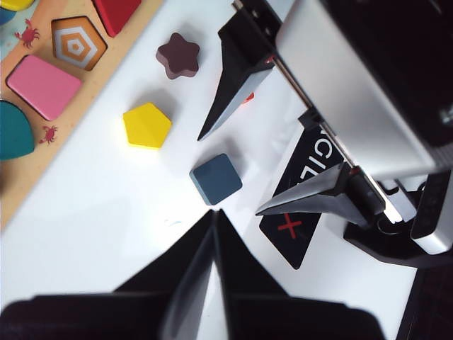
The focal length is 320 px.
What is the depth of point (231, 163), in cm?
29.8
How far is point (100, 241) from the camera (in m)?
0.241
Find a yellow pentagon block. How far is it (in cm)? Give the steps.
Pixel: (146, 125)
Edges: (126, 131), (171, 121)
Apparent span = sqrt((171 - 126)^2 + (131 - 121)^2) = 46 px
Real span: about 3.7 cm
Distance from the camera = focal length * real span / apparent span = 320 * 3.7 / 46 = 25.7 cm
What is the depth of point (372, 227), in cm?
37.1
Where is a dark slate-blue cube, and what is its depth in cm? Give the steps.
Pixel: (216, 178)
Edges: (198, 190), (234, 169)
Apparent span = sqrt((234 - 198)^2 + (190 - 169)^2) = 42 px
Real span: about 3.7 cm
Distance from the camera = focal length * real span / apparent span = 320 * 3.7 / 42 = 28.2 cm
